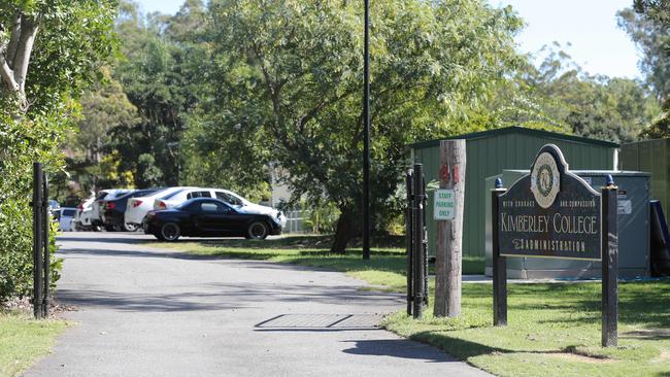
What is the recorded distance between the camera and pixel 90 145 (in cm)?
6756

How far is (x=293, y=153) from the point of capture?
28.7 meters

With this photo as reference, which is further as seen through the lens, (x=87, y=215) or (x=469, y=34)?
(x=87, y=215)

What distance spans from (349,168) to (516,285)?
10.8 m

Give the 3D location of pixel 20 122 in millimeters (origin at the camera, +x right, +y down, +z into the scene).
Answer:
(-4033, -851, 14211)

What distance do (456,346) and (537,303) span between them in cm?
525

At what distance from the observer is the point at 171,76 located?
213 feet

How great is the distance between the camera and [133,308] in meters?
15.3

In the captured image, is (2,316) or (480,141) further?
(480,141)

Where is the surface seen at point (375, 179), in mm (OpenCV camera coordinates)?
(1098, -236, 29922)

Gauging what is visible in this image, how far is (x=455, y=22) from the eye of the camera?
29484 mm

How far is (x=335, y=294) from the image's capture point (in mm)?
17750

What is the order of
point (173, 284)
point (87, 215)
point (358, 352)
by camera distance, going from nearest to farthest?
1. point (358, 352)
2. point (173, 284)
3. point (87, 215)

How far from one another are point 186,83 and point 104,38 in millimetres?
48870

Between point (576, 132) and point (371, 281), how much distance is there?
47.7 metres

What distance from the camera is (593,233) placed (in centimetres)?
1114

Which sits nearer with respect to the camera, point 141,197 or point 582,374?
point 582,374

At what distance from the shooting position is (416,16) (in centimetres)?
2881

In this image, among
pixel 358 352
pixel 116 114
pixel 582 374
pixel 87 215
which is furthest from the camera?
pixel 116 114

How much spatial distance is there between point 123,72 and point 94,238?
1218 inches

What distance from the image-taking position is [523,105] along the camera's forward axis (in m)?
37.7

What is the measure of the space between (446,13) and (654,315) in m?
17.4

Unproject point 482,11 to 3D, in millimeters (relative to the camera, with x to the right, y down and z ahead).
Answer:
(4084, -4881, 30641)
